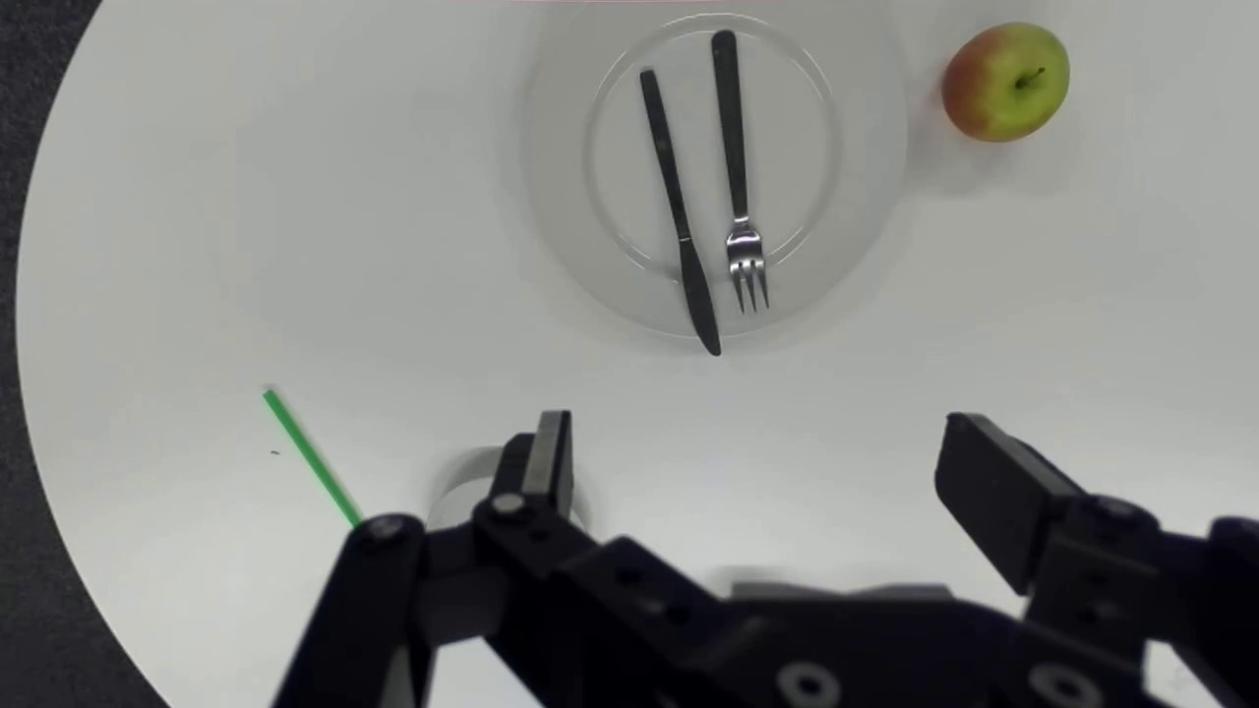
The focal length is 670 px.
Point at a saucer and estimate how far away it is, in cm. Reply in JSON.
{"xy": [454, 498], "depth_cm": 57.8}
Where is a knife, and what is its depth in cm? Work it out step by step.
Location: (674, 187)
Opposite edges: (642, 72), (711, 353)
Size in pixels = sqrt((711 - 642)^2 + (353 - 72)^2) = 289 px
True size: about 20.1 cm
Distance = focal length * true size / size in pixels = 670 * 20.1 / 289 = 46.6 cm
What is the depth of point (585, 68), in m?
0.445
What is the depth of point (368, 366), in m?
0.548
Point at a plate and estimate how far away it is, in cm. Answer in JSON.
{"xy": [558, 167], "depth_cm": 46.9}
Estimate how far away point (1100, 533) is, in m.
0.108
